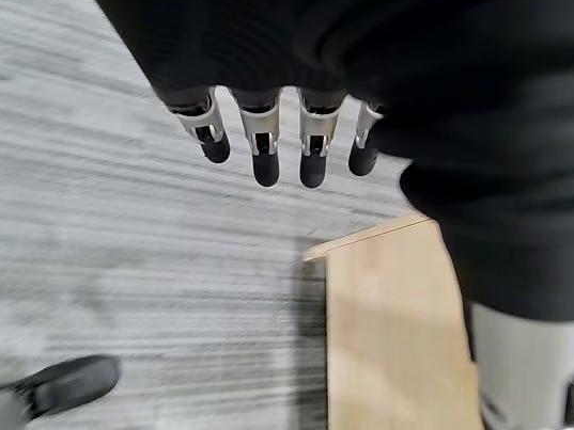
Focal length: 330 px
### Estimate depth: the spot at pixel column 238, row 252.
59.7 centimetres.

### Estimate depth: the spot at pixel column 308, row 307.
63.5 centimetres.

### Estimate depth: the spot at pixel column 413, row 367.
37.5 centimetres.

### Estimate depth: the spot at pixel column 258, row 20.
6.3 centimetres.

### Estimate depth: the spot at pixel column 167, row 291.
54.7 centimetres.

